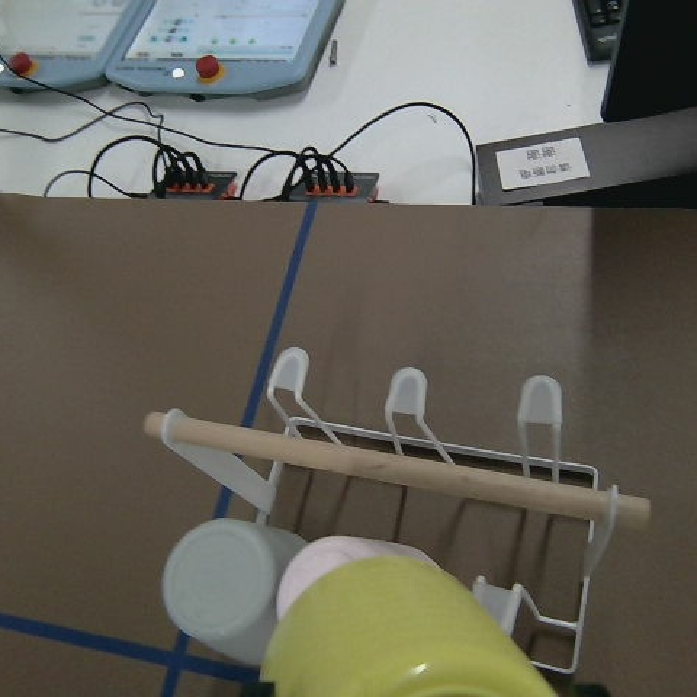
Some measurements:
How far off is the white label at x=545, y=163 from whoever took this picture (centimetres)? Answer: 64.3 centimeters.
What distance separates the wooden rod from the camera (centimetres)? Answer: 30.3 centimeters.
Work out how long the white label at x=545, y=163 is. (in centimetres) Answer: 8.0 centimeters.
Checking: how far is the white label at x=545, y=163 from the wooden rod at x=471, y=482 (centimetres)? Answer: 43.3 centimeters.
